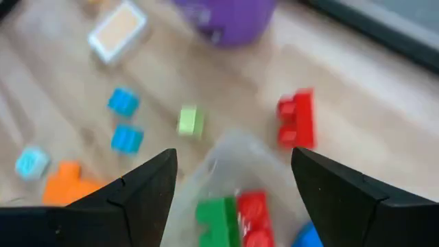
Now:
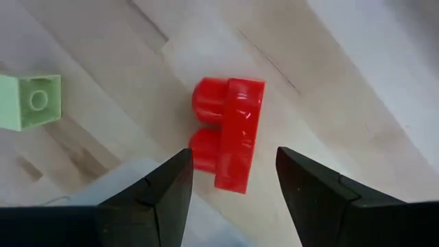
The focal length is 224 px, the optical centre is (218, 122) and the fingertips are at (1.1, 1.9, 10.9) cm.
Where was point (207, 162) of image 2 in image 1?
[290, 137]
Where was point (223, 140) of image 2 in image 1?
[298, 121]
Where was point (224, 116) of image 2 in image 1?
[296, 111]
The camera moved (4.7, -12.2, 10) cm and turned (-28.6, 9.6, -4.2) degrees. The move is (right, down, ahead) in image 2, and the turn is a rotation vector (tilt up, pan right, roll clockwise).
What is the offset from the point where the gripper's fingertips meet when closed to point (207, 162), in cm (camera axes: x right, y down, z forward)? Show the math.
In image 1: (290, 137)
Lens distortion: small
Without the rotation = (290, 137) rotated by (28.6, -9.6, 4.2) degrees = (257, 25)
Parallax in y = 25 − 162 = -137 px
Pixels from centre = 25 − 122 = -97 px
Depth = (focal length × move down − pixels from centre × move ahead) / parallax = (224 × (-12.2) − (-97) × 10) / (-137) = (-2732.8 − (-970)) / (-137) = -1762.8 / (-137) = 12.9 cm
Right of the camera = (x − centre x) × depth / focal length = (207 − 218) × 12.9 / 224 = -0.6 cm
Down from the camera = (y − centre y) × depth / focal length = (162 − 122) × 12.9 / 224 = 2.3 cm
From the fingertips = (right, down, depth) − fingertips = (-0.6, 2.3, 12.9) − (1.1, 1.9, 10.9) = (-1.7, 0.4, 2.0) cm
Between the fingers? no
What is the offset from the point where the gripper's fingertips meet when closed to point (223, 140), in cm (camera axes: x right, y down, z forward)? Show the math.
In image 1: (298, 121)
Lens distortion: small
Without the rotation = (298, 121) rotated by (28.6, -9.6, 4.2) degrees = (269, 7)
Parallax in y = 7 − 140 = -133 px
Pixels from centre = 7 − 122 = -115 px
Depth = (focal length × move down − pixels from centre × move ahead) / parallax = (224 × (-12.2) − (-115) × 10) / (-133) = (-2732.8 − (-1150)) / (-133) = -1582.8 / (-133) = 11.9 cm
Right of the camera = (x − centre x) × depth / focal length = (223 − 218) × 11.9 / 224 = 0.3 cm
Down from the camera = (y − centre y) × depth / focal length = (140 − 122) × 11.9 / 224 = 1.0 cm
From the fingertips = (right, down, depth) − fingertips = (0.3, 1.0, 11.9) − (1.1, 1.9, 10.9) = (-0.8, -0.9, 1.0) cm
Between the fingers? maybe
